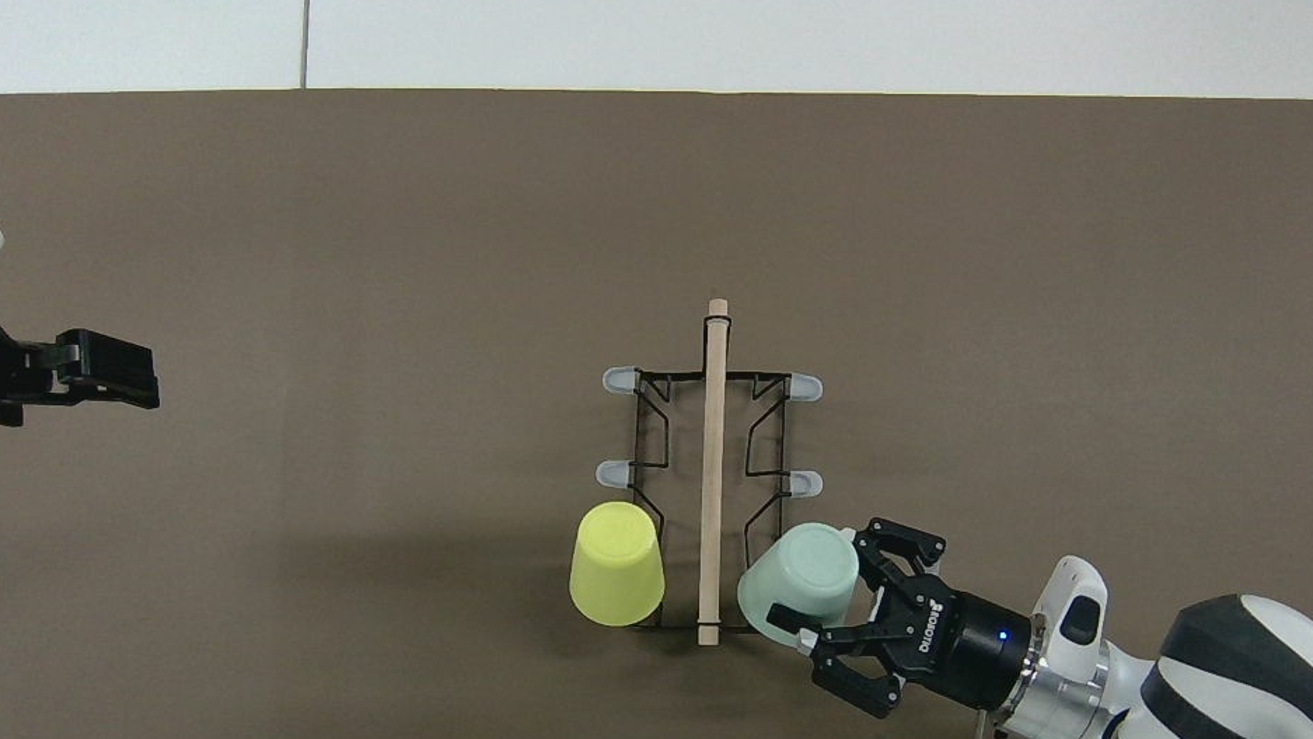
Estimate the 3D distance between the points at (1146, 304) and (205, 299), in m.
0.86
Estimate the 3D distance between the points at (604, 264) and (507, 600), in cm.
31.9
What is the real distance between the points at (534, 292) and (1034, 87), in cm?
50.6
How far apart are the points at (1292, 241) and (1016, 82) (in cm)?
29.3
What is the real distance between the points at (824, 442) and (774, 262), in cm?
17.2
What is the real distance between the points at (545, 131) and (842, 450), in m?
0.41
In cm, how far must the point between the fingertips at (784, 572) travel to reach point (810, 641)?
5.7
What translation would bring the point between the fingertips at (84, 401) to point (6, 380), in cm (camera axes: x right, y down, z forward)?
3.4, 0.1, -11.7
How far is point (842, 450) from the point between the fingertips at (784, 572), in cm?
20.3
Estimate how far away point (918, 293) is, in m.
0.88
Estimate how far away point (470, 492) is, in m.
0.85
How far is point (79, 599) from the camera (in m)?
0.85
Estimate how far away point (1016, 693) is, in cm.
65.5
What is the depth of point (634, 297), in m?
0.88
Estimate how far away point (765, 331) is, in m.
0.88
